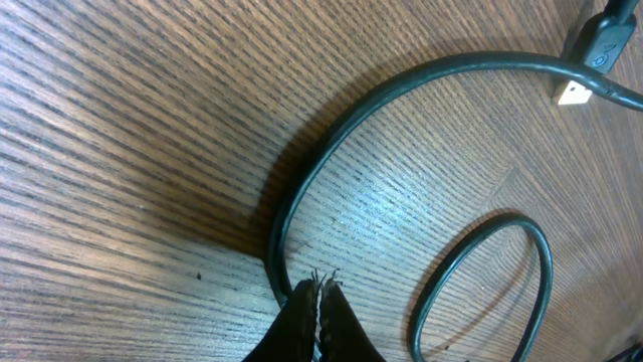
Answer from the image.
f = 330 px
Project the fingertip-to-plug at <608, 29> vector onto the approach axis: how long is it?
approx. 55 mm
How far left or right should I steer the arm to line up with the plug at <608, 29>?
right 101 mm
